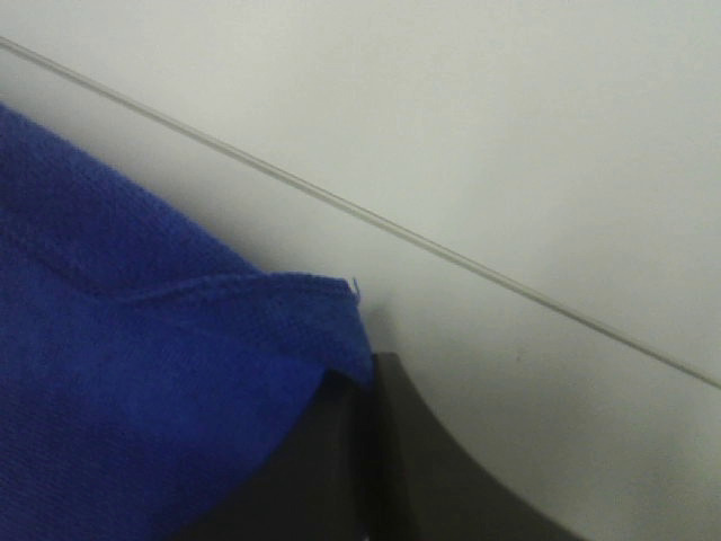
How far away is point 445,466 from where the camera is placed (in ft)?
0.25

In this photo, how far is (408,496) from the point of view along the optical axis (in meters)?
0.07

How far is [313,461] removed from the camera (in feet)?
0.26

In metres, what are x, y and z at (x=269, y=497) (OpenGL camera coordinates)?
(-0.011, -0.030, -0.068)

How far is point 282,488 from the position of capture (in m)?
0.07

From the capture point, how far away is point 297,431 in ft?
0.28

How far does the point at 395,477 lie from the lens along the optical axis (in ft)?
0.25

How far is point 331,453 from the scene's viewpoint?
8.0 centimetres

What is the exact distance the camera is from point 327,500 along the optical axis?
0.222ft

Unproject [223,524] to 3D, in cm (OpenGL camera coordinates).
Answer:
(-1.5, -3.0, -6.2)

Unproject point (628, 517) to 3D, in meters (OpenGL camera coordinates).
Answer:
(0.076, -0.076, -0.161)

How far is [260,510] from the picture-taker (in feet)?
0.22
